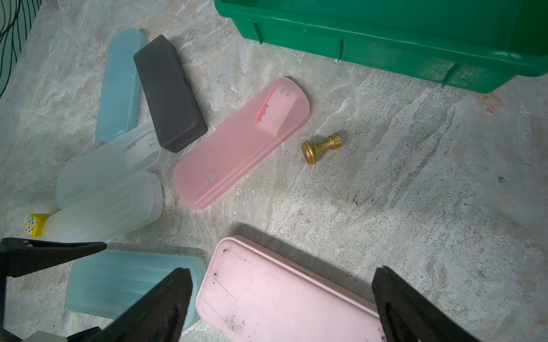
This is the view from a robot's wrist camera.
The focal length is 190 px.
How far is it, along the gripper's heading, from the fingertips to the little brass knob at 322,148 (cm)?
15.2 centimetres from the fingertips.

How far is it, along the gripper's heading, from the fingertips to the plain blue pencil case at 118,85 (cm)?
30.1 centimetres from the fingertips.

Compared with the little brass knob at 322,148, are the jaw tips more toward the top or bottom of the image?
The jaw tips are closer to the bottom edge than the little brass knob at 322,148.

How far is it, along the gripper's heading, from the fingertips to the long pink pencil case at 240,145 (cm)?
17.7 centimetres from the fingertips.

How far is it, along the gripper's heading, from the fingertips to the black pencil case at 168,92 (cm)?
24.6 centimetres from the fingertips.

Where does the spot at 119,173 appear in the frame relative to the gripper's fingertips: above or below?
In the frame, the spot at 119,173 is above the gripper's fingertips.

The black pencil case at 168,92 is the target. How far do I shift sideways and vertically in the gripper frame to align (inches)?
Shift 6.6 inches to the left and 2.2 inches up.

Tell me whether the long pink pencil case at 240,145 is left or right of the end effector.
Left!

